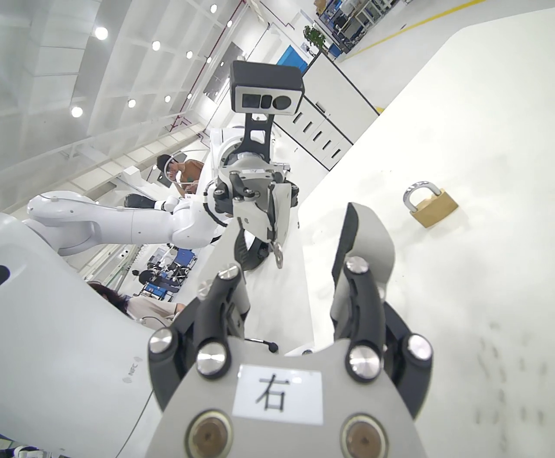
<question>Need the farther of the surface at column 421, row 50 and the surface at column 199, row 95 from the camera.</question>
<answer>the surface at column 199, row 95</answer>
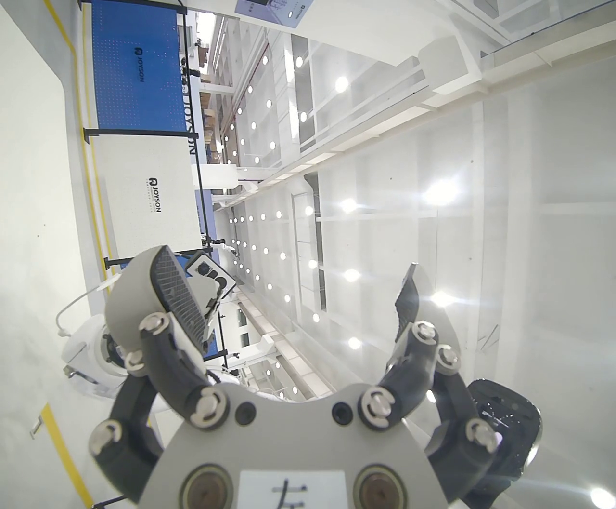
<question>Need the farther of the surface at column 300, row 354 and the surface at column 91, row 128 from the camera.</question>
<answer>the surface at column 300, row 354</answer>
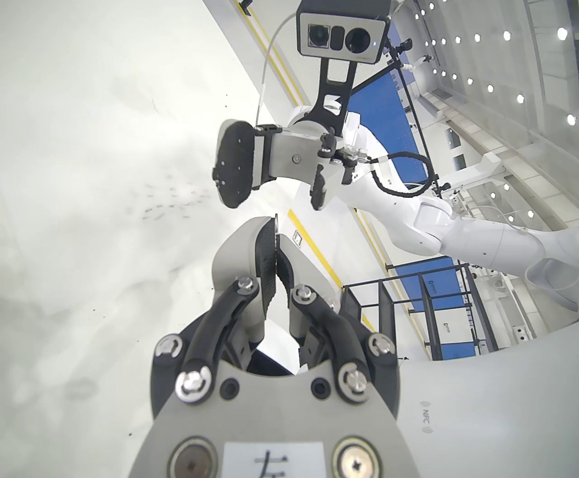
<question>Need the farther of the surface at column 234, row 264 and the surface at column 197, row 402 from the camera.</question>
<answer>the surface at column 234, row 264</answer>
